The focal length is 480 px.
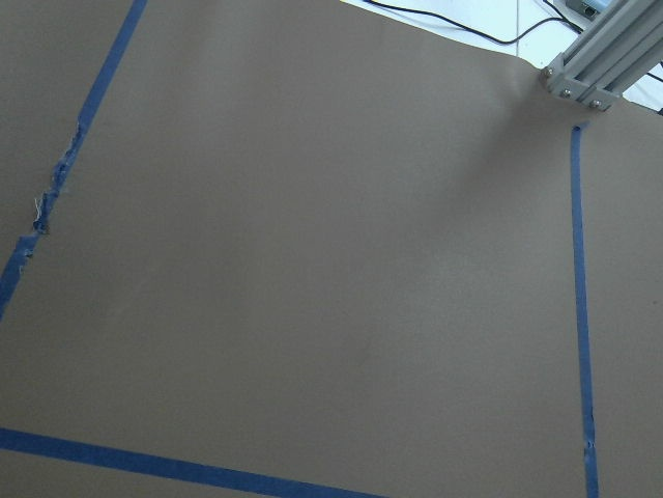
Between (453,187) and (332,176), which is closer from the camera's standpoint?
(332,176)

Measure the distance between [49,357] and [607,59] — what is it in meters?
0.483

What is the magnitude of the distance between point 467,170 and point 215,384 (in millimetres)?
262

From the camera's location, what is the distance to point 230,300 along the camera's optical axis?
1.029 ft

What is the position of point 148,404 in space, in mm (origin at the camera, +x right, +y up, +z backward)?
(-106, -88, -279)

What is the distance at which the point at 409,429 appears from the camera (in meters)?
0.311

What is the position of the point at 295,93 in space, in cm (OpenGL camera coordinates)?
(-2.9, 12.7, -38.8)

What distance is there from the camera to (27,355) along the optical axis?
0.273 meters

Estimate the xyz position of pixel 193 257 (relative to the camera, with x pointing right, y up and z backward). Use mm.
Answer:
(-91, -4, -318)

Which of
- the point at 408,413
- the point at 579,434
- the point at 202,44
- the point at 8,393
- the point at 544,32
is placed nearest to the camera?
the point at 8,393

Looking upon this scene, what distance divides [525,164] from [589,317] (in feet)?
0.459

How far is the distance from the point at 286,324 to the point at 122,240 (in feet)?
0.389

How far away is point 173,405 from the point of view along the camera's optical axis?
0.282 m

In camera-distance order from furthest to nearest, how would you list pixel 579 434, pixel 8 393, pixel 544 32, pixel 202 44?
pixel 544 32
pixel 202 44
pixel 579 434
pixel 8 393

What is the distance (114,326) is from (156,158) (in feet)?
0.394

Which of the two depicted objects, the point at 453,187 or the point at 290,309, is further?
the point at 453,187

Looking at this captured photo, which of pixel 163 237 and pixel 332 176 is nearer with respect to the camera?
pixel 163 237

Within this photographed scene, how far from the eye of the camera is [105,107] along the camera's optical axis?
0.342m

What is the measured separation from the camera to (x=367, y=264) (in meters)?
0.348

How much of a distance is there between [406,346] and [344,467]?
8.8 centimetres

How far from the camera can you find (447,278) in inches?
14.20

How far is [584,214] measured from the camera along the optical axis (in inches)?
16.54

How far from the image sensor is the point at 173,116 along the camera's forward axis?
353mm
